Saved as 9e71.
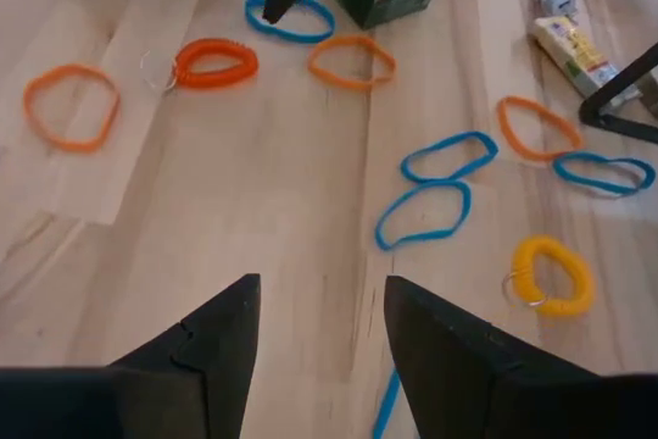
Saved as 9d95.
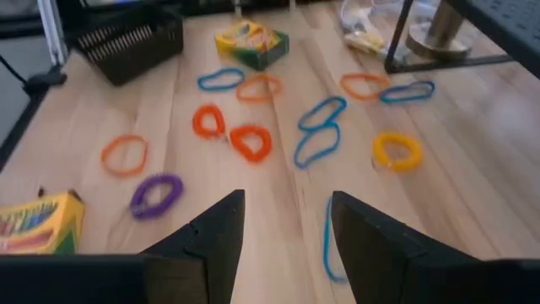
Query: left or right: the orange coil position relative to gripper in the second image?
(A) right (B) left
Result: B
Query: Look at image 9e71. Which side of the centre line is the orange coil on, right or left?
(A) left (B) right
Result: A
